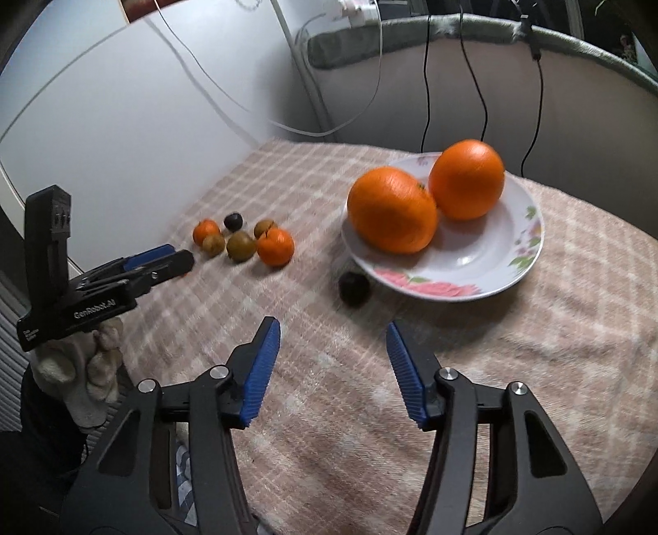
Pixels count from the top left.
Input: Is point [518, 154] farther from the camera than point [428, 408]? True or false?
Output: true
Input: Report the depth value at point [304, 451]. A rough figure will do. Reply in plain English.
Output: From where the picture was taken, point [304, 451] is about 5 inches away.
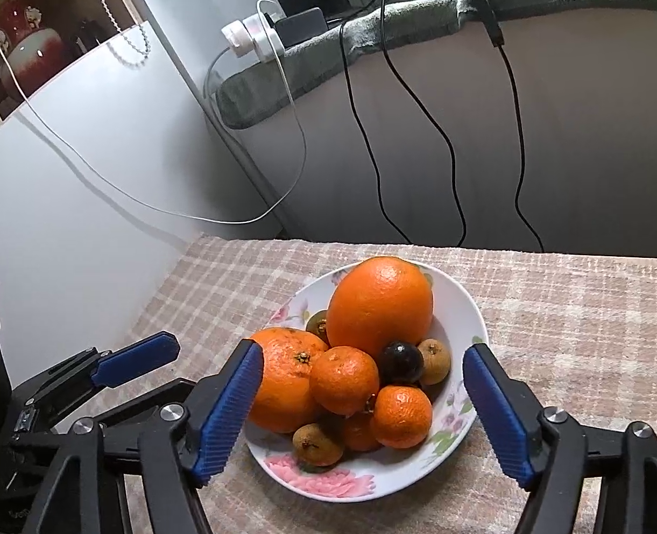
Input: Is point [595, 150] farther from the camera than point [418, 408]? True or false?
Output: true
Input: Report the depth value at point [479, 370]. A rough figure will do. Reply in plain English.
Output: From where the picture was taken, point [479, 370] is about 4 inches away.
